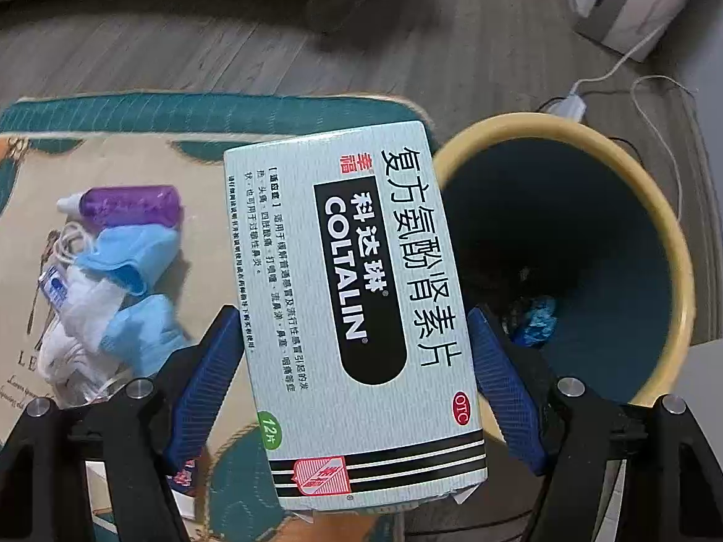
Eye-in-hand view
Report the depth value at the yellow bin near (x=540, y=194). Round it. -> about 34 cm
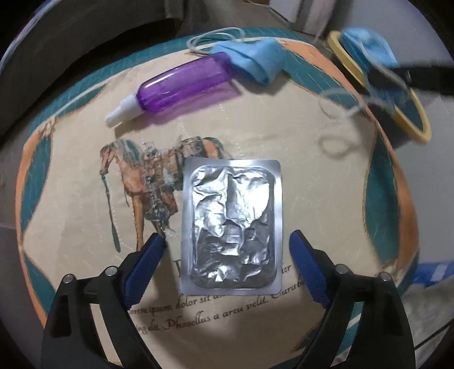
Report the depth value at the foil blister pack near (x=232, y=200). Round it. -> about 12 cm
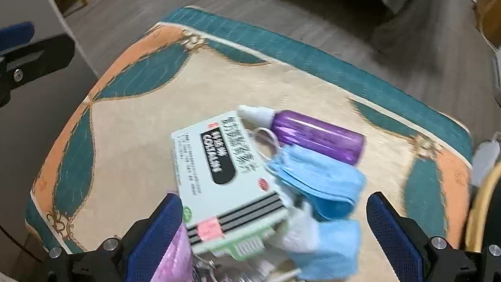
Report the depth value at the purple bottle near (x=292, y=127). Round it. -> about 21 cm
